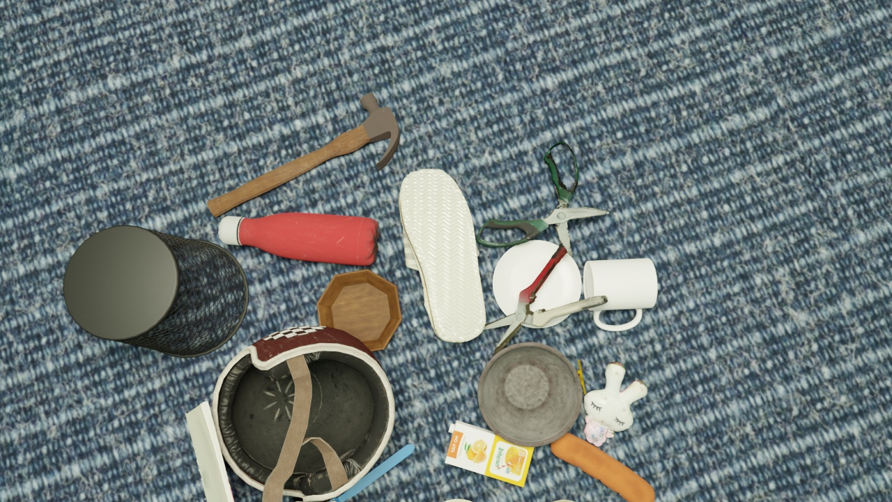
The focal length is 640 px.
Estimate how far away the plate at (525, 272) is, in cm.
98.0
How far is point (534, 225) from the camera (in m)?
0.977
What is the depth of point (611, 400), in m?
0.917
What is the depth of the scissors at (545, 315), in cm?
93.0
